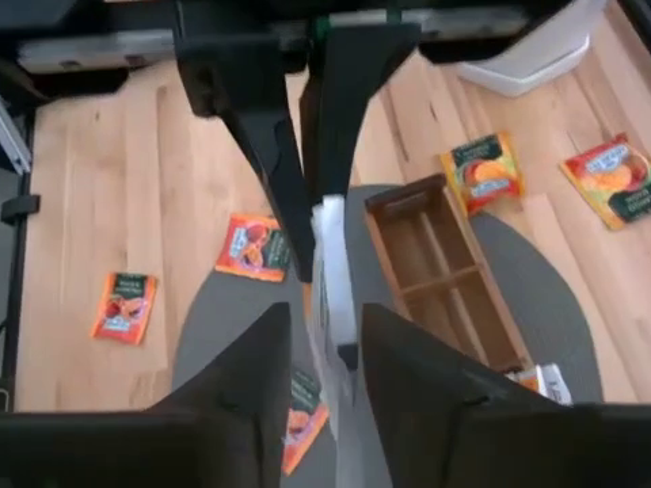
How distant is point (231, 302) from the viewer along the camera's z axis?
443 millimetres

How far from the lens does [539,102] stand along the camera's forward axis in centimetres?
45.1

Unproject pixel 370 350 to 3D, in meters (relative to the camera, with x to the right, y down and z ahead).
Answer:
(0.010, 0.023, 0.097)

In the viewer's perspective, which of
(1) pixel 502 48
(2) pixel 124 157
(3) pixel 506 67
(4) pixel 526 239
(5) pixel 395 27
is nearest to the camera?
(5) pixel 395 27

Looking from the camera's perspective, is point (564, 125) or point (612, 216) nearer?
point (612, 216)

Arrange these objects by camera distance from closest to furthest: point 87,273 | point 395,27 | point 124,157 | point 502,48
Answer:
1. point 395,27
2. point 502,48
3. point 87,273
4. point 124,157

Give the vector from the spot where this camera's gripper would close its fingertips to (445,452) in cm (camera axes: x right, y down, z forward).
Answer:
(1.6, 1.1, -4.4)

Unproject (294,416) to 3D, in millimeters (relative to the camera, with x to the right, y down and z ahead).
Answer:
(-28, 155, 391)

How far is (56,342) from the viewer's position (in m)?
0.471

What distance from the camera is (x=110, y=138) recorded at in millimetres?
557

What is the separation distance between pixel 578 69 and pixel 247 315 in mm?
407

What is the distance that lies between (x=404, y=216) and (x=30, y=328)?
44.3 cm

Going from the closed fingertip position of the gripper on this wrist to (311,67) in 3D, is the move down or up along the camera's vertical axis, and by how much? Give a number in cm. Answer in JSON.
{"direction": "up", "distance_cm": 7.9}

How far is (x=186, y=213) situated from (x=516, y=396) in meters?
0.470

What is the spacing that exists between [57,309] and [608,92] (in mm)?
622

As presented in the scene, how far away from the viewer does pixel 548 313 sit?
0.383 meters

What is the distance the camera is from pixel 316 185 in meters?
0.141

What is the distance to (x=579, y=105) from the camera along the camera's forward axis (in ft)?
1.447

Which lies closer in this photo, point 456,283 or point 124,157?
point 456,283

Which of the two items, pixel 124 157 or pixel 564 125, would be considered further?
pixel 124 157

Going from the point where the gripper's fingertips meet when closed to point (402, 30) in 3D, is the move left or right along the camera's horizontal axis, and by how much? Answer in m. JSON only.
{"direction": "right", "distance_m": 0.021}

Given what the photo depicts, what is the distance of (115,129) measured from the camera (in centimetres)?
56.1

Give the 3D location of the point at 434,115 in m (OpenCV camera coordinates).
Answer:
(0.112, -0.134, 0.470)

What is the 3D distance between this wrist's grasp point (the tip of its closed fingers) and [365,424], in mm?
303

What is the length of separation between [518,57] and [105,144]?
48.9cm

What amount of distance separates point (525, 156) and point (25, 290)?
0.578 m

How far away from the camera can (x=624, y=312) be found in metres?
0.374
